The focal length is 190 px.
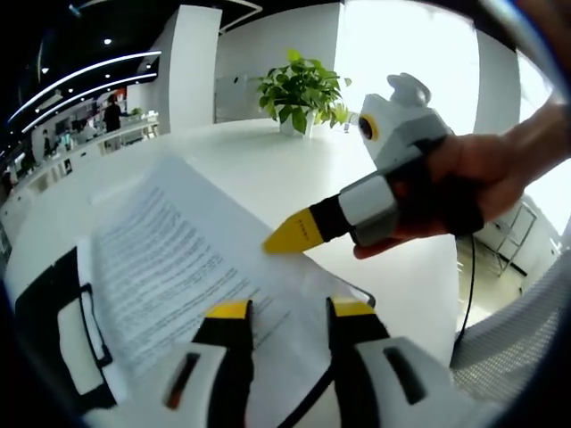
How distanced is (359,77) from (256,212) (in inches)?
92.25

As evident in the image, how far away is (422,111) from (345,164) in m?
0.36

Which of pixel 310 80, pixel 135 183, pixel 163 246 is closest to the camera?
pixel 163 246

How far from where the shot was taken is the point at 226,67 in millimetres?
2513

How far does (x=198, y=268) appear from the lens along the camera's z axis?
0.481 ft

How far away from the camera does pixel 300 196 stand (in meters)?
0.29

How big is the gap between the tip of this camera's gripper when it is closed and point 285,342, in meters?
0.03

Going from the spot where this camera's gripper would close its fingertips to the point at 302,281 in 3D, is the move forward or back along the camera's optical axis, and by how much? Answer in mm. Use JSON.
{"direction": "forward", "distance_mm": 28}

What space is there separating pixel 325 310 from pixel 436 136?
0.506 feet

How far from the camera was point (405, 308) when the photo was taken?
0.441 ft

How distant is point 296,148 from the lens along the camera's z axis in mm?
537

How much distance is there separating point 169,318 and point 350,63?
101.71 inches

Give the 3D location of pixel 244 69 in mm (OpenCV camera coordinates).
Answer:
(-737, -2394, 2383)

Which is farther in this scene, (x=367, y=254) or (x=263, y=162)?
(x=263, y=162)

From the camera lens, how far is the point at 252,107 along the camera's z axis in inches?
103.37

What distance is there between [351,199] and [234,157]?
0.39m

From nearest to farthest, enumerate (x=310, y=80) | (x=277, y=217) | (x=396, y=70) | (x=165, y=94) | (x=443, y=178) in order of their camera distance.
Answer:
(x=443, y=178), (x=277, y=217), (x=310, y=80), (x=396, y=70), (x=165, y=94)

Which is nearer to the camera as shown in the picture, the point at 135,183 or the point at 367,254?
the point at 367,254

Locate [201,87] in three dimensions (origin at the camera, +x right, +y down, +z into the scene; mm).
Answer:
(-1260, -1824, 2047)

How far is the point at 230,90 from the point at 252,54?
747 mm

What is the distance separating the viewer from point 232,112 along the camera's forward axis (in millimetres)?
2817

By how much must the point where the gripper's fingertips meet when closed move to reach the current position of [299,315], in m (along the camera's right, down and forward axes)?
(0.004, 0.014, 0.006)

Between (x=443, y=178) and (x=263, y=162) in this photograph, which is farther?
(x=263, y=162)

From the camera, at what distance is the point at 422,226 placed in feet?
0.38

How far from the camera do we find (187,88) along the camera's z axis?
189.5 cm

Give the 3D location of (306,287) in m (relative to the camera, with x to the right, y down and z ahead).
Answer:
(0.014, 0.058, 0.139)

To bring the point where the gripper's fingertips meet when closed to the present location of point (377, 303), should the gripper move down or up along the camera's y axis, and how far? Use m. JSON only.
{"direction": "down", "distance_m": 0.023}
